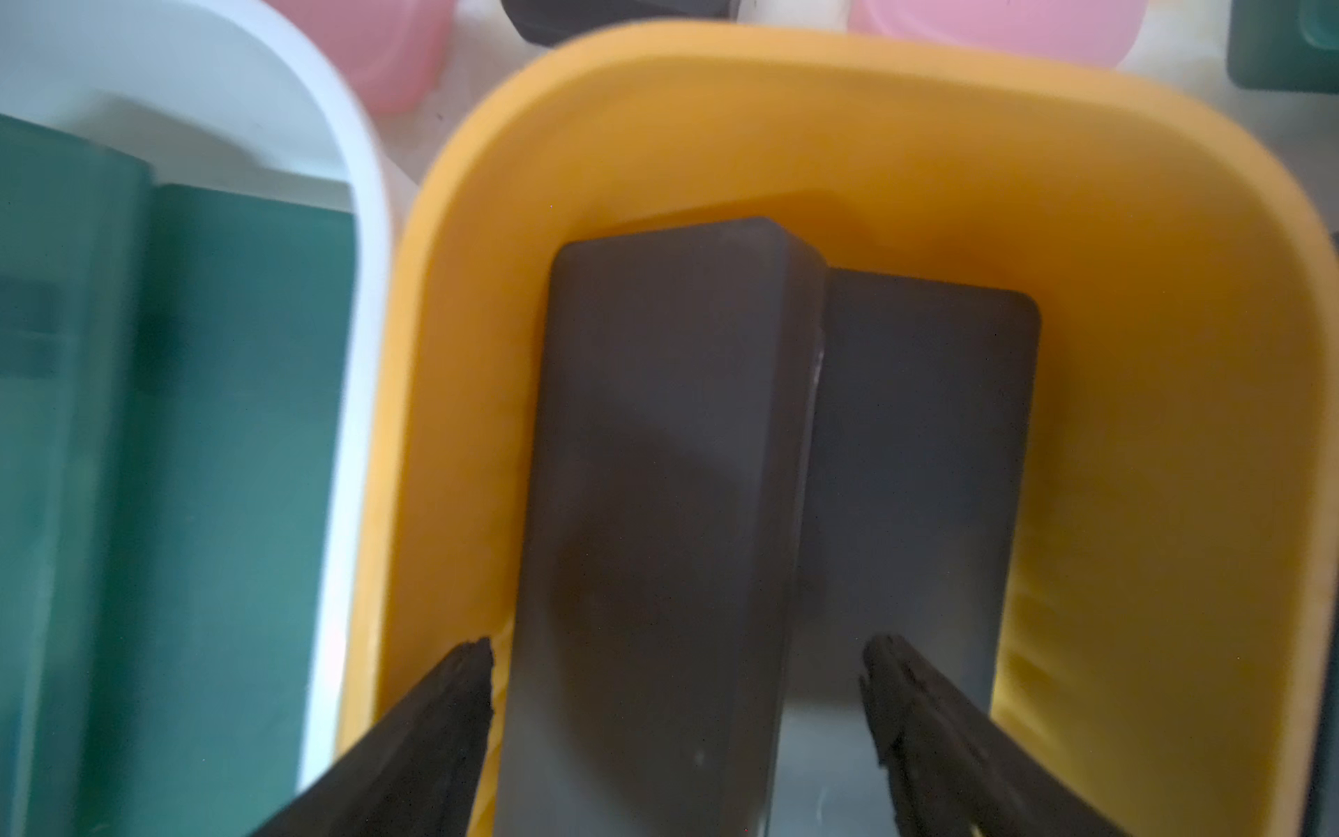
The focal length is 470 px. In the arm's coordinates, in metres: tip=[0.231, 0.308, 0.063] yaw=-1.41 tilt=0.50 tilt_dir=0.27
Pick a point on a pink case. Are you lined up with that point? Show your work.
Pink case: at (1071, 30)
Spot straight below the gripper: (697, 684)
Gap right in the picture ≈ 0.102 m
Gap up in the picture ≈ 0.153 m
Picture right, in the arm's axes = (cos(yaw), sin(yaw)) = (cos(-1.41), sin(-1.41)) = (0.160, -0.987)
Picture up, in the arm's axes = (-sin(yaw), cos(yaw)) = (0.987, 0.160)
Move = gap right · picture right + gap up · picture up = 0.102 · (0.160, -0.987) + 0.153 · (0.987, 0.160) = (0.167, -0.076) m
New position = tip + move = (0.231, 0.308) + (0.167, -0.076) = (0.398, 0.232) m
Length of the move = √(0.167² + (-0.076)²) = 0.183 m
Lined up (within 0.02 m)? 0.183 ≥ 0.02, so no
